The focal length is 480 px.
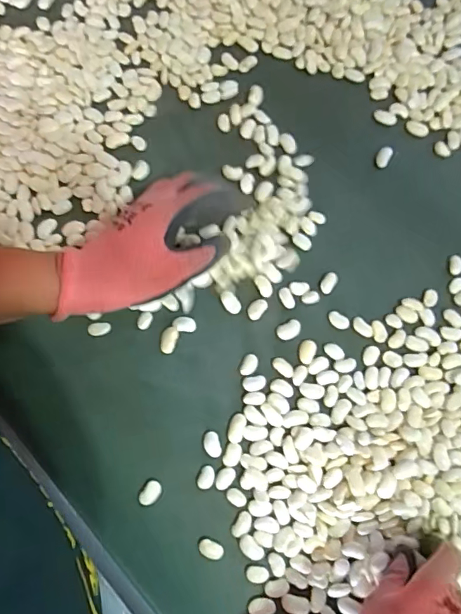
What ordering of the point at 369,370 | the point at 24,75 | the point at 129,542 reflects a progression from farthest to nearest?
the point at 24,75 → the point at 369,370 → the point at 129,542

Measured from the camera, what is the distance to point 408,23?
1.733 feet

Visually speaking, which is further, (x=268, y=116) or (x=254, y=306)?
(x=268, y=116)

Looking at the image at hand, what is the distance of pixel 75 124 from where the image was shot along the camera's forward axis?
1.595 feet

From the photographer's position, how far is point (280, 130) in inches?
19.54

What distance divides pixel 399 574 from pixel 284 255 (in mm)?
283

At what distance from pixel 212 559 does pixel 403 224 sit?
14.06 inches

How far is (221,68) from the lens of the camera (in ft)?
1.672

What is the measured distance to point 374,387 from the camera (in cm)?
43.8

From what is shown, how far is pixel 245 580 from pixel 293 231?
313 mm

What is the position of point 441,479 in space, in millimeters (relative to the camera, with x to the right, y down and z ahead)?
(182, 149, 414)

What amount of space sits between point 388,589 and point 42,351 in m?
0.338

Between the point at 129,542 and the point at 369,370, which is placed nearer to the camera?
the point at 129,542

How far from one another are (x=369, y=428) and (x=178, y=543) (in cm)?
19.2

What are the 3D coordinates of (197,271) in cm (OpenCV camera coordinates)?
(-2.5, -2.7, 36.5)

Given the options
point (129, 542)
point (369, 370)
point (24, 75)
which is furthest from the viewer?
point (24, 75)

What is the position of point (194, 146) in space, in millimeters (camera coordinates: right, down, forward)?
(-37, -164, 488)

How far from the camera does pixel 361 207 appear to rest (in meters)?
0.479

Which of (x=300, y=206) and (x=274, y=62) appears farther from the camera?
(x=274, y=62)

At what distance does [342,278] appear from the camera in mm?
460

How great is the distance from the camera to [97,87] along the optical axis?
19.53 inches

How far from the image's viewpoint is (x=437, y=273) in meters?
0.467

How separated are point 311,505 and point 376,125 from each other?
1.247ft
